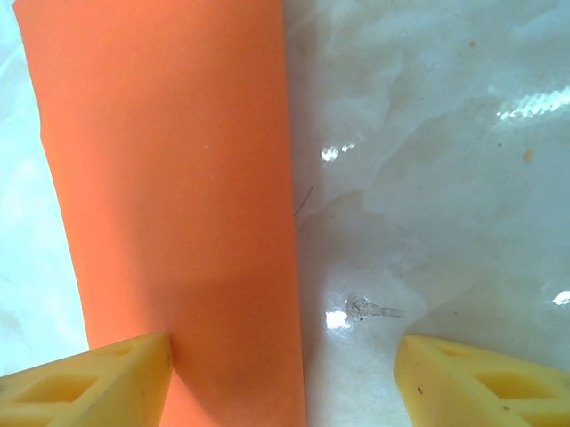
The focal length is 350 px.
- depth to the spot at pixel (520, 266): 7.7 cm
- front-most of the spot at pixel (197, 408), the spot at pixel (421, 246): the spot at pixel (421, 246)
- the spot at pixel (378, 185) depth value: 8.2 cm
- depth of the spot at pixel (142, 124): 8.8 cm
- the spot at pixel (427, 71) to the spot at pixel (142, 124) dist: 6.8 cm
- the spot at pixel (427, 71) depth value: 7.3 cm
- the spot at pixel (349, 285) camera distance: 9.1 cm
